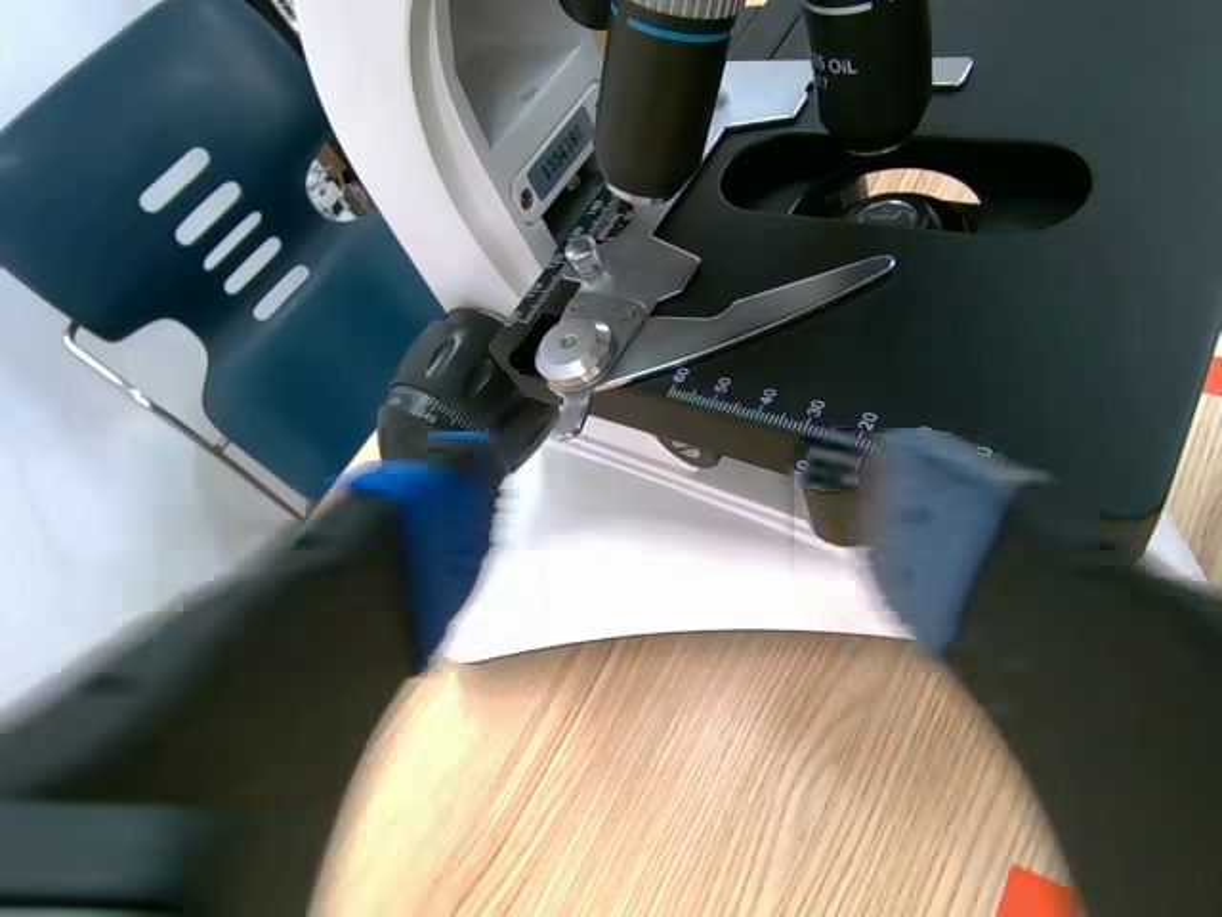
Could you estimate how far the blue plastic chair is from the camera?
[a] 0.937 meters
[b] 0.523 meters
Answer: a
